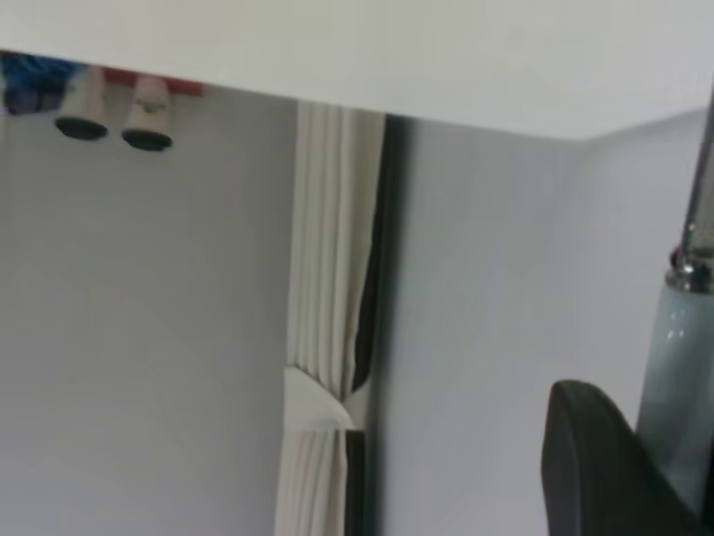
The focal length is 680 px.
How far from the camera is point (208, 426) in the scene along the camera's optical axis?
1.370 meters

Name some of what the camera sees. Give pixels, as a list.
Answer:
- spoon handle (677,370)

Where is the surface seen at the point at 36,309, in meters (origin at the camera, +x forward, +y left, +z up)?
(1.320, 0.628, -0.064)

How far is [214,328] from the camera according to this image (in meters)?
1.384

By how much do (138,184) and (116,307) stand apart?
24.9 cm

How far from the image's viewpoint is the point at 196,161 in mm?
1401

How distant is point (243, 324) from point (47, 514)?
0.506 meters

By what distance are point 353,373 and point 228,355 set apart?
0.321m

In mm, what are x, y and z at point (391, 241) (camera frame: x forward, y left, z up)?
(1220, -47, 62)

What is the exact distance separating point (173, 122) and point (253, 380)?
549mm

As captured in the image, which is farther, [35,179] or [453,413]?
[35,179]

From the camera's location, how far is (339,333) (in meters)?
1.183

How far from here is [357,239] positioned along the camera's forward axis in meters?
1.166

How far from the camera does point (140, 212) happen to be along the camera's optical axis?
1373 mm

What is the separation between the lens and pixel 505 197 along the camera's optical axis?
0.816 meters

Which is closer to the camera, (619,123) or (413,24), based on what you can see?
(413,24)

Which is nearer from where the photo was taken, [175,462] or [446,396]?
[446,396]

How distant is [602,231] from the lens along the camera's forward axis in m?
0.627
